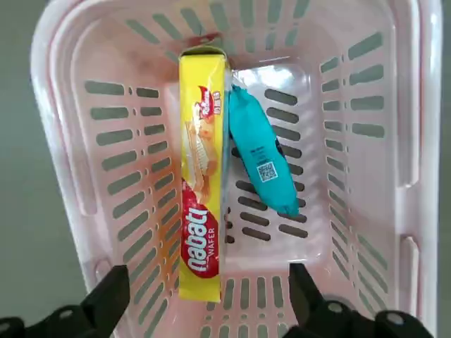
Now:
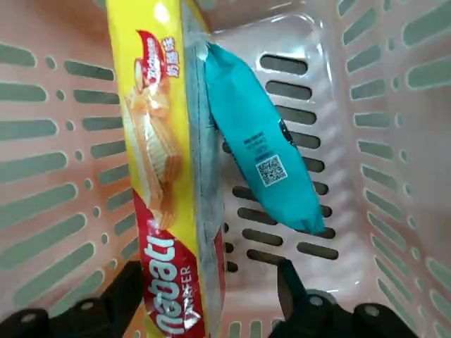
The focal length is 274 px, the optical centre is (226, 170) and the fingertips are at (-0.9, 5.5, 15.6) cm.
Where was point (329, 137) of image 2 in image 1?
[308, 151]
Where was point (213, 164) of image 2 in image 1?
[227, 164]
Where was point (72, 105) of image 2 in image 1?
[139, 118]
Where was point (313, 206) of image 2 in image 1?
[293, 198]
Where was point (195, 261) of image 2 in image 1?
[217, 226]
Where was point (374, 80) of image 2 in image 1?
[337, 121]
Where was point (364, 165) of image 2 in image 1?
[329, 173]
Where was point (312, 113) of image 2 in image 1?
[297, 133]
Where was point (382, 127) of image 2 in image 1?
[340, 151]
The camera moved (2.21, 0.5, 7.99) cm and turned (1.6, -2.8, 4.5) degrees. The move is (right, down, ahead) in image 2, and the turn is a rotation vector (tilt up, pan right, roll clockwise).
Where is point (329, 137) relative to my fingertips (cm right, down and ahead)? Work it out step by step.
In image 1: (308, 151)
Lens distortion: small
With the camera's turn undone = (308, 151) rotated by (-1.6, 2.8, -4.5) degrees = (321, 151)
Parallax in y = 151 - 137 = 14 px
Pixels from centre = 151 - 170 = -19 px
Depth = (focal length * move down - pixels from centre * move ahead) / parallax = (274 * 0.5 - (-19) * 7.99) / 14 = (137 - (-151.81)) / 14 = 288.81 / 14 = 20.6 cm
Right of the camera = (x - centre x) * depth / focal length = (329 - 226) * 20.6 / 274 = 7.7 cm
Down from the camera = (y - centre y) * depth / focal length = (137 - 170) * 20.6 / 274 = -2.5 cm
Offset = (right, down, depth) - fingertips = (7.7, -2.5, 20.6) - (-0.9, 5.5, 15.6) = (8.6, -8.0, 5.0) cm
Is that point where the fingertips would close? no
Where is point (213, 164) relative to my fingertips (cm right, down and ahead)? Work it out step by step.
In image 1: (227, 164)
Lens distortion: small
With the camera's turn undone = (227, 164) rotated by (-1.6, 2.8, -4.5) degrees = (240, 171)
Parallax in x = 240 - 213 = 27 px
Pixels from centre = 240 - 226 = 14 px
Depth = (focal length * move right - pixels from centre * move ahead) / parallax = (274 * 2.21 - 14 * 7.99) / 27 = (605.54 - 111.86) / 27 = 493.68 / 27 = 18.3 cm
Right of the camera = (x - centre x) * depth / focal length = (213 - 226) * 18.3 / 274 = -0.9 cm
Down from the camera = (y - centre y) * depth / focal length = (164 - 170) * 18.3 / 274 = -0.4 cm
Offset = (right, down, depth) - fingertips = (-0.9, -0.4, 18.3) - (-0.9, 5.5, 15.6) = (0.0, -5.9, 2.7) cm
Is that point where the fingertips would close? no
